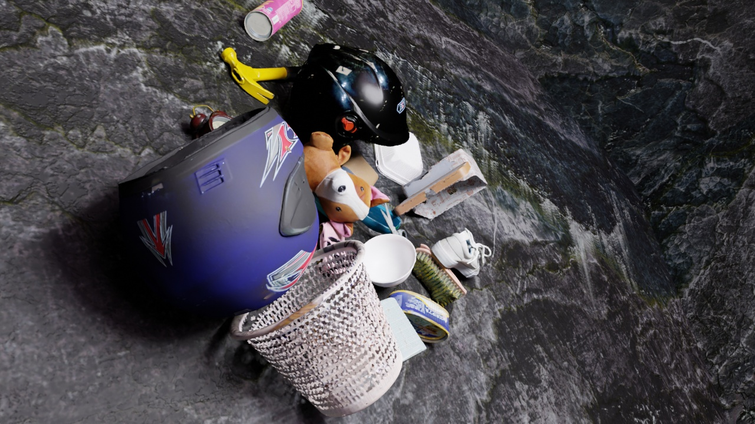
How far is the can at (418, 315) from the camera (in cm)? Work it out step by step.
Edges: (402, 290), (441, 341)
Physical span ≈ 12.7 cm
Apparent span = √((441 - 402)² + (341 - 290)²) = 64 px
Focal length ≈ 540 px
Distance = focal length × physical span / apparent span = 540 × 12.7 / 64 = 107.2 cm
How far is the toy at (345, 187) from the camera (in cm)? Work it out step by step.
Edges: (307, 143), (364, 220)
Physical span ≈ 18.3 cm
Apparent span = √((364 - 307)² + (220 - 143)²) = 96 px
Distance = focal length × physical span / apparent span = 540 × 18.3 / 96 = 102.9 cm
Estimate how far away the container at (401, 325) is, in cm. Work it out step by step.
Edges: (386, 298), (415, 355)
Physical span ≈ 11.3 cm
Apparent span = √((415 - 386)² + (355 - 298)²) = 64 px
Distance = focal length × physical span / apparent span = 540 × 11.3 / 64 = 95.3 cm
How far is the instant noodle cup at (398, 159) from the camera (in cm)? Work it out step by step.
Edges: (376, 166), (420, 152)
Physical span ≈ 12.0 cm
Apparent span = √((420 - 376)² + (166 - 152)²) = 46 px
Distance = focal length × physical span / apparent span = 540 × 12.0 / 46 = 140.9 cm
